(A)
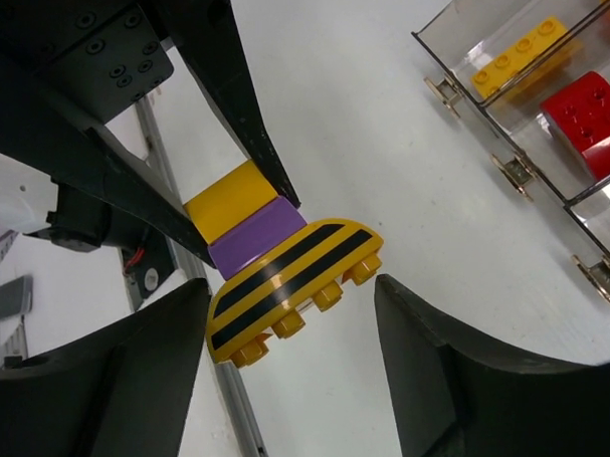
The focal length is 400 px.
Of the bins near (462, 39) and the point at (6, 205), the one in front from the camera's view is the bins near (462, 39).
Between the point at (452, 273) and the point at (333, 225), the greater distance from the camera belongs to the point at (452, 273).
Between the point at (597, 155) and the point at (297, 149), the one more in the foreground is the point at (597, 155).
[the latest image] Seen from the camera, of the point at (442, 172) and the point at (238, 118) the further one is the point at (442, 172).
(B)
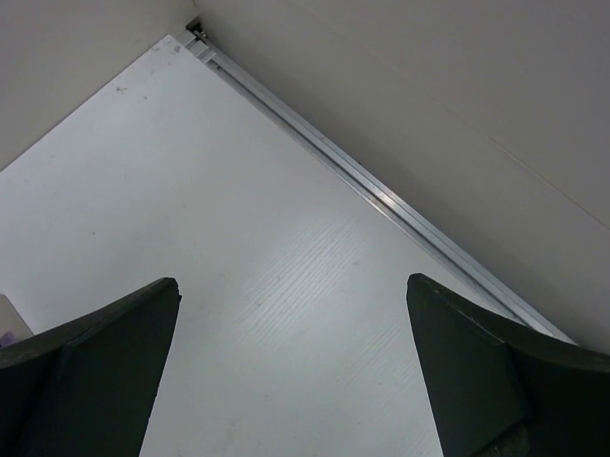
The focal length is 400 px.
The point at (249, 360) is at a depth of 437 mm.
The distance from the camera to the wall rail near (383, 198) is 503 mm.
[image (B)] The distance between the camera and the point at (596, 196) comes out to 287 mm.
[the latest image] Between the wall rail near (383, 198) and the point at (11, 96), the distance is 479 mm.
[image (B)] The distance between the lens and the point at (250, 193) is 499 mm.
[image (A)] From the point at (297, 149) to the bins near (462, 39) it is 183 mm.
